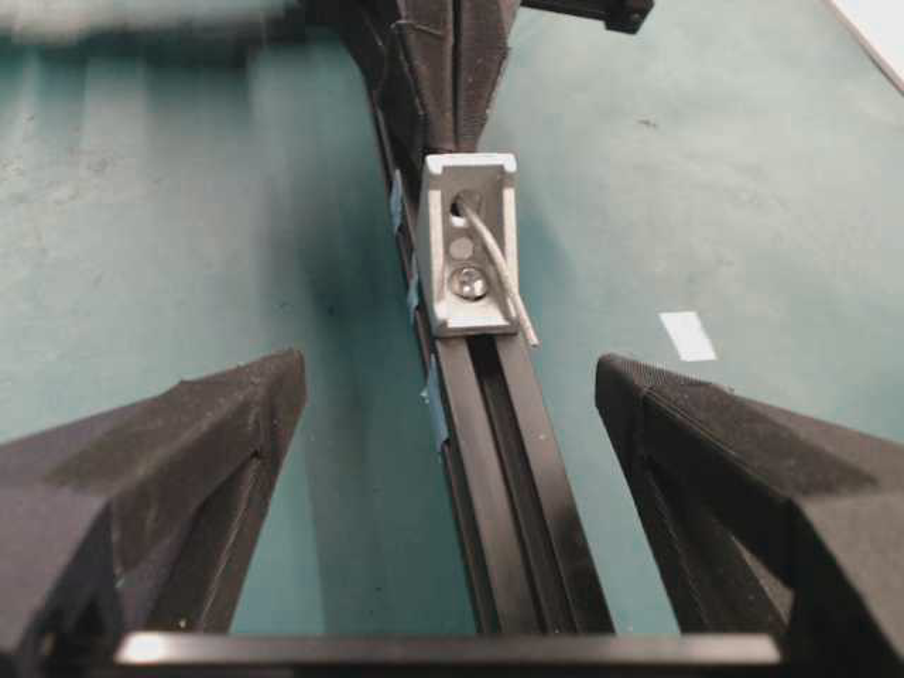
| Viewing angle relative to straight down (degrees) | 42 |
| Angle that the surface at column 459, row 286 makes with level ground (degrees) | 12 |
